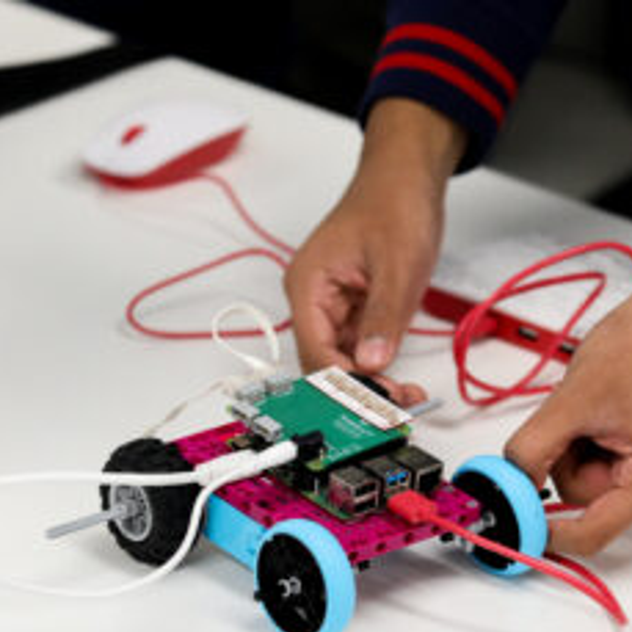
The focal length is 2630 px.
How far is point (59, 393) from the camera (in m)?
1.392
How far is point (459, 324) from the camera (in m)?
1.488
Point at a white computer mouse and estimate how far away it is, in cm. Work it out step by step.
Pixel: (164, 142)
Edges: (86, 164), (247, 120)
Size in the image = √((247 - 86)² + (164 - 120)²) = 167 px
Physical size ≈ 10.3 cm
Distance from the camera = focal length · physical size / size in the image = 2630 · 10.3 / 167 = 162.2 cm
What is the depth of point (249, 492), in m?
1.249
